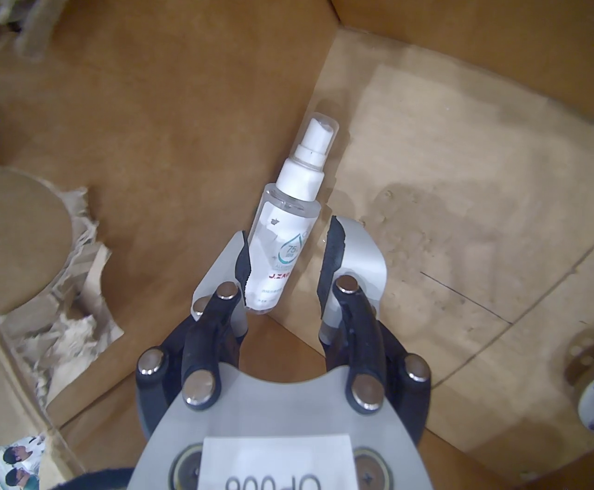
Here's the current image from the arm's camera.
Give the depth of the surface at <203, 157> relative to the camera.
Answer: Approximately 90 mm.
Give the depth of the surface at <248, 75> relative to the camera.
Answer: Approximately 86 mm.
Give the depth of the surface at <403, 343> relative to the camera.
Answer: Approximately 156 mm.
Give the depth of the surface at <226, 135> relative to the camera.
Answer: Approximately 94 mm.
Give the depth of the surface at <406, 107> relative to the camera.
Answer: Approximately 117 mm.
Give the depth of the surface at <485, 370> relative to the camera.
Answer: Approximately 134 mm.
Give me the range from the camera to the surface at <234, 66>.
Answer: Approximately 79 mm.
